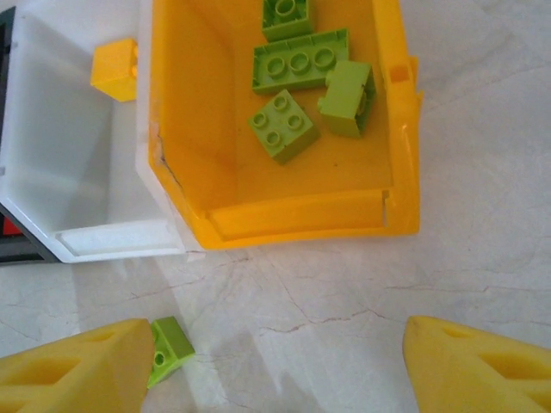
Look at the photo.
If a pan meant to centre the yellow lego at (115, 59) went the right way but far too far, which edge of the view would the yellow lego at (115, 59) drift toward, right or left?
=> right
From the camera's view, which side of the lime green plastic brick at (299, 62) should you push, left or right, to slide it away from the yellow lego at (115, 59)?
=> left
